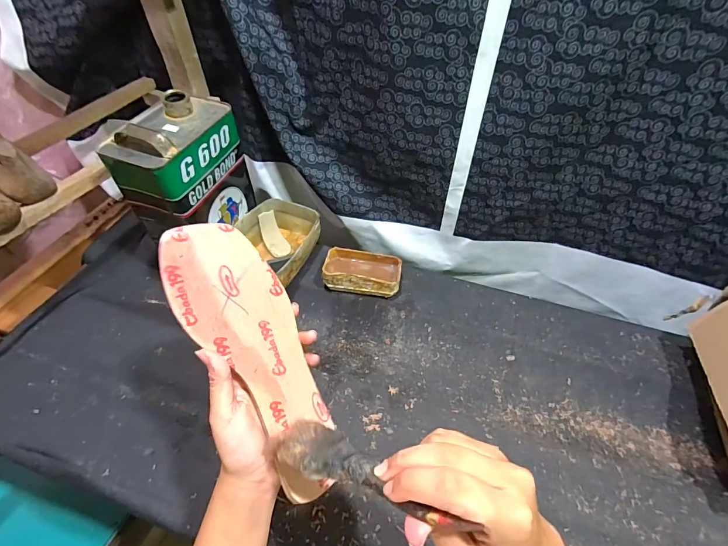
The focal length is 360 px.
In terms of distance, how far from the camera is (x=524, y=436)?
1.534 ft

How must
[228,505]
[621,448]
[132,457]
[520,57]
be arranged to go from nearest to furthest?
1. [228,505]
2. [132,457]
3. [621,448]
4. [520,57]

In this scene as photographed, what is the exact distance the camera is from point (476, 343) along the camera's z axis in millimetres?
562

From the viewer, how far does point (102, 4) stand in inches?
27.26

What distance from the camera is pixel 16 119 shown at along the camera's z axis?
847 mm

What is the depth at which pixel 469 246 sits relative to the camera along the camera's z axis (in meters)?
0.793

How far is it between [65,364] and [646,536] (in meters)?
0.765

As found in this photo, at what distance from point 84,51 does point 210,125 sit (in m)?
0.499

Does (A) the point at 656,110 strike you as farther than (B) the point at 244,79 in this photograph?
No

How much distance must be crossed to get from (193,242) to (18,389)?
42.6 cm

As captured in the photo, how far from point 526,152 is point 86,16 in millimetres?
874

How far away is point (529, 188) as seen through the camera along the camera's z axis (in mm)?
674

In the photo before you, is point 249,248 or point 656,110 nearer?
point 249,248

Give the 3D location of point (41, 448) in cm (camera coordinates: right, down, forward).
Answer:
(-39.5, 21.5, 44.0)

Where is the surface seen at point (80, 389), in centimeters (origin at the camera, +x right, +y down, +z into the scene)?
(-38.9, 16.0, 49.3)

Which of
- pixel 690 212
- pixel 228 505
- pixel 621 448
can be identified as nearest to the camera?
pixel 228 505

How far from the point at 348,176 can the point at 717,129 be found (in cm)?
61.0

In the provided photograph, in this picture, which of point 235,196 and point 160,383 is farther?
point 235,196

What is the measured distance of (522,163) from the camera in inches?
24.93

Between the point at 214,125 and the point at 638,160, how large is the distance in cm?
67.4

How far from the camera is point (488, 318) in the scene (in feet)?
1.904

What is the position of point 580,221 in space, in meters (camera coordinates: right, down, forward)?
(0.429, -0.103, 0.712)

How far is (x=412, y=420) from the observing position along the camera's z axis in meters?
0.473
